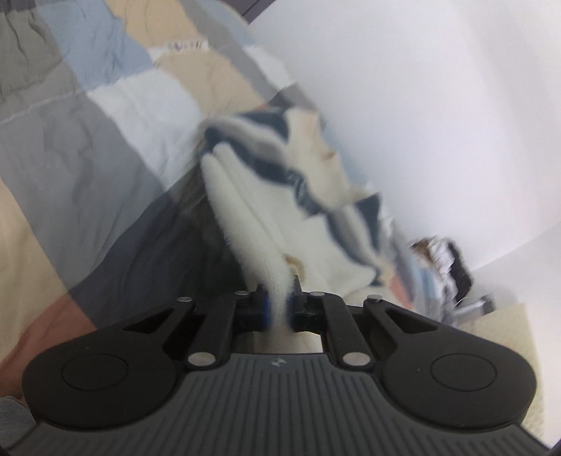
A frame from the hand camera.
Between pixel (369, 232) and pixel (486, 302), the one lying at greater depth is pixel (486, 302).
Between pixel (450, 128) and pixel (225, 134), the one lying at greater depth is pixel (450, 128).
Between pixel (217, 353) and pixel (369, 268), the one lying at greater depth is pixel (369, 268).
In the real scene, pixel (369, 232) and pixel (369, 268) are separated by 3 inches, point to point.
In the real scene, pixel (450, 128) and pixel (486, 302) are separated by 41 inches, point to point.
